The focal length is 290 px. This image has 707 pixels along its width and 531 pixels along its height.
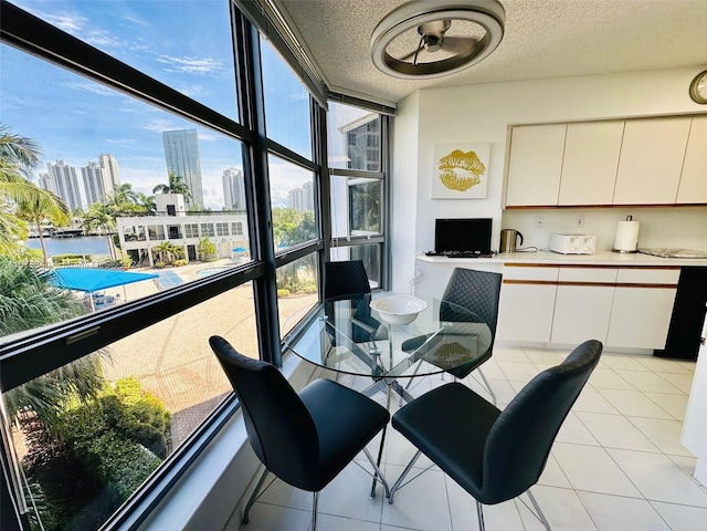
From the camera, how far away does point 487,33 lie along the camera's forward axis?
4.22ft

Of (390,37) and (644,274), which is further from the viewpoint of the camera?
(644,274)

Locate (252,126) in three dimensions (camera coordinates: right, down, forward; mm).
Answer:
(-560, -767, 1597)

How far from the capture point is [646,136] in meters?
2.59

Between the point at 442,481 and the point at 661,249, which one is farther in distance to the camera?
the point at 661,249

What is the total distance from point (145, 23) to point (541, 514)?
7.83 feet

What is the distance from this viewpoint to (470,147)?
2811 mm

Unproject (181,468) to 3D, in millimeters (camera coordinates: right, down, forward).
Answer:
(-689, 813, 1156)

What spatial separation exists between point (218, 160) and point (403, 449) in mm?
1880

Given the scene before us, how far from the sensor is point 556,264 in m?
2.64

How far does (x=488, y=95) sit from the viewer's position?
2734 mm

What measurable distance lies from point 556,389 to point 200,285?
4.24 ft

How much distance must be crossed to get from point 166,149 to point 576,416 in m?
2.76

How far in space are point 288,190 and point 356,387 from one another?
5.24 feet

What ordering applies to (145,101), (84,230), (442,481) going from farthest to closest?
(442,481) → (145,101) → (84,230)

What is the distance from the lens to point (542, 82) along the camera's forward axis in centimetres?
265

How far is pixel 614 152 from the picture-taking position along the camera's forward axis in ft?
8.71

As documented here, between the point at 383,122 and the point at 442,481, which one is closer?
the point at 442,481

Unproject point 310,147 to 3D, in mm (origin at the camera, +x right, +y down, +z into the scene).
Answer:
(-383, -1060, 2600)

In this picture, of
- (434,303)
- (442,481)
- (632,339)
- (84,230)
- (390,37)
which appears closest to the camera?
(84,230)

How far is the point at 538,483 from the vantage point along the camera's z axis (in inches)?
57.5

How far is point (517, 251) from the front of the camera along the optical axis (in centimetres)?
307

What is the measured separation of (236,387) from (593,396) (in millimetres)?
2530
